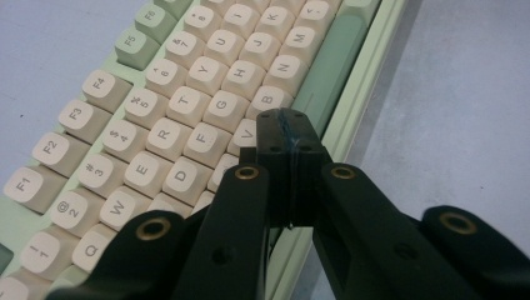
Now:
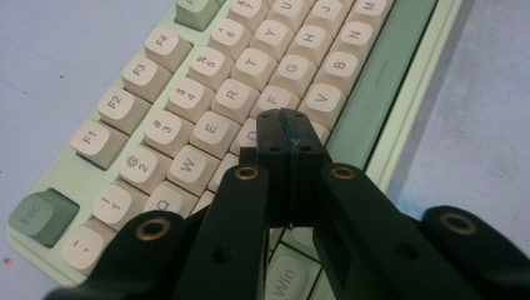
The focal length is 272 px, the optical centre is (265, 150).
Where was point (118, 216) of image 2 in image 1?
[45, 264]
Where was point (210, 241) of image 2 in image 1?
on the gripper
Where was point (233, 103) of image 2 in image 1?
[164, 142]
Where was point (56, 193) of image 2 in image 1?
out of view
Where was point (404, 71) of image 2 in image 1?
[333, 102]
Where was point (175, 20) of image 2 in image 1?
[118, 60]
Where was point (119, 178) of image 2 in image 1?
[52, 223]
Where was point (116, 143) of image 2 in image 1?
[52, 187]
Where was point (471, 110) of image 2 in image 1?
[409, 135]
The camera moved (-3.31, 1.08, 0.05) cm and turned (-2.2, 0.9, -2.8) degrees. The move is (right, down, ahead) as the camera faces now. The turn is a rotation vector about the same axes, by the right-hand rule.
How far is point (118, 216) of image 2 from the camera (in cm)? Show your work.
In image 1: (45, 264)
Lens distortion: small
With the camera's turn undone = (45, 264) rotated by (2.2, -0.9, 2.8) degrees = (36, 242)
Disparity in x = 36 - 118 = -82 px
Pixels from centre = 36 - 265 = -229 px
Depth = (focal length * move right - pixels from centre * move ahead) / disparity = (272 * (-3.31) - (-229) * 0.05) / (-82) = (-900.32 - (-11.45)) / (-82) = -888.87 / (-82) = 10.8 cm
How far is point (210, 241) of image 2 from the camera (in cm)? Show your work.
In image 1: it moves with the camera, so can't triangulate
Depth ~ 5.5 cm
